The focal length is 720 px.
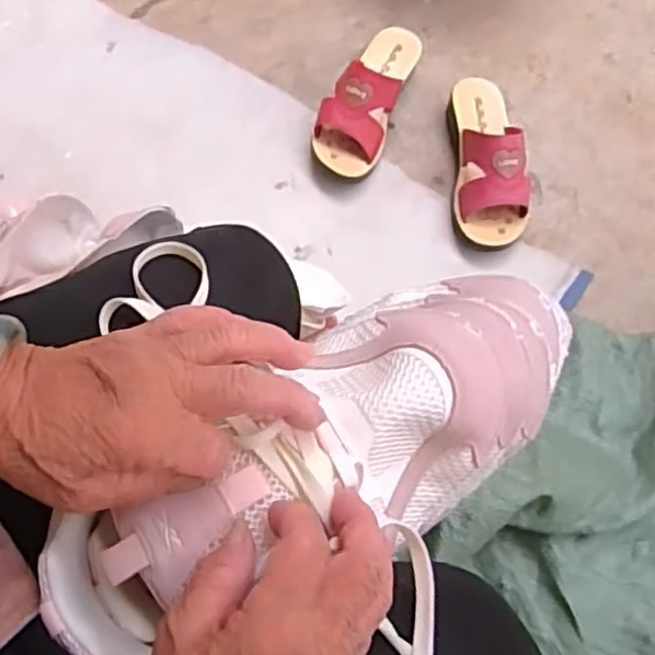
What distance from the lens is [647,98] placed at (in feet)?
3.307

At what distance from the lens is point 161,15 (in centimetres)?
99.3

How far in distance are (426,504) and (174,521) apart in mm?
130

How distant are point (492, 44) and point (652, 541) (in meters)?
0.645

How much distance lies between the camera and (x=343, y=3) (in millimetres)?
1014

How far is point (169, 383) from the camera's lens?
276 mm

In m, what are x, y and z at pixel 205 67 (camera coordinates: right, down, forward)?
(-0.166, -0.334, 0.956)

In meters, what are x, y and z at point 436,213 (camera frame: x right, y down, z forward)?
(0.122, -0.131, 0.892)

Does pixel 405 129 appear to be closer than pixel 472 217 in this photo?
No

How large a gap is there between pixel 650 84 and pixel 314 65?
42.9 cm

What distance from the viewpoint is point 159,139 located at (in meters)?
0.900

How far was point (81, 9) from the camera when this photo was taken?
38.17 inches

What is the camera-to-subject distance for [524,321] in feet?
1.275

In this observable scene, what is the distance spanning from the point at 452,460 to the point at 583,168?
70.0 centimetres

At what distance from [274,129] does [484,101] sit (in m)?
0.257

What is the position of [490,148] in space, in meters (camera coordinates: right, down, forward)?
(0.173, -0.194, 0.853)

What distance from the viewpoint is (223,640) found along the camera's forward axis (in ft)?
0.809

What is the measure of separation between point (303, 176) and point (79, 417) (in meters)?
0.681

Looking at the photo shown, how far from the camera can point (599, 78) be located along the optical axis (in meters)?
1.013
